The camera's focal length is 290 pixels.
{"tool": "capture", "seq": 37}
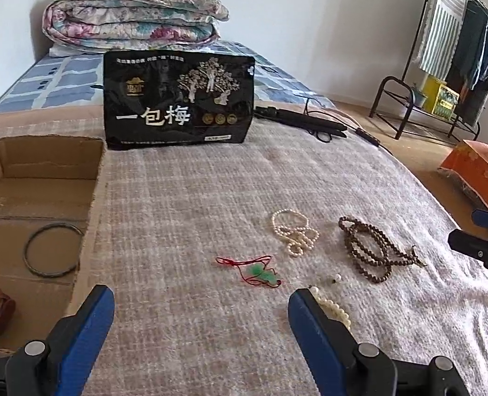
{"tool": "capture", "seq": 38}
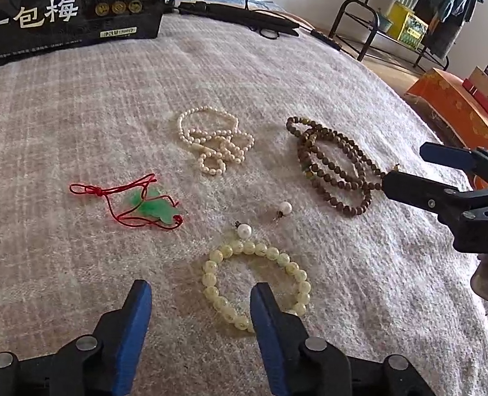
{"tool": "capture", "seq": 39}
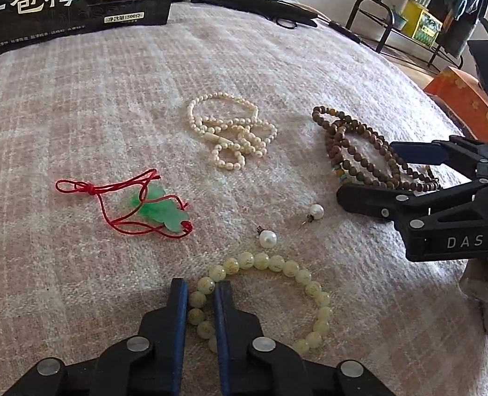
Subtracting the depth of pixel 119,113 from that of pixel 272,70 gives 4 inches.
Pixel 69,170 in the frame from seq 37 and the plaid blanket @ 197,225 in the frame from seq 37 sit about 7 inches from each other.
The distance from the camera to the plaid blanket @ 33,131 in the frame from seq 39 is 6 inches.
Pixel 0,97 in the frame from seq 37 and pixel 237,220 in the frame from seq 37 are 31 inches apart.
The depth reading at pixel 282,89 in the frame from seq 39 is 9 inches.
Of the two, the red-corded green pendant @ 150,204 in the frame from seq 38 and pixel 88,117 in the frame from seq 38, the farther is pixel 88,117 in the frame from seq 38.
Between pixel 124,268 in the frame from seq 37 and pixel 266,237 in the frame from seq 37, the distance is 6 inches.
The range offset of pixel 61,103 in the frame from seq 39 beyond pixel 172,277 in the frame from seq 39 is 2 inches.
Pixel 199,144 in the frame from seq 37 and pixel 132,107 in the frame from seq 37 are 5 inches apart.
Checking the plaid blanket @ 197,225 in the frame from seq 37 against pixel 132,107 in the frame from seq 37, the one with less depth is the plaid blanket @ 197,225 in the frame from seq 37.
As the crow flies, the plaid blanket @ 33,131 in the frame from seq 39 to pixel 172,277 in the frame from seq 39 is 5 inches.
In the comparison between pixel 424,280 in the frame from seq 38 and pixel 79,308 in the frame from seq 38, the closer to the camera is pixel 79,308 in the frame from seq 38.
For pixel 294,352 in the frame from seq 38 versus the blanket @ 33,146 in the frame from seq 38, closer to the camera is pixel 294,352 in the frame from seq 38.
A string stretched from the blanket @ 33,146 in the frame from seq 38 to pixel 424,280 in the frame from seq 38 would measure 13 inches.
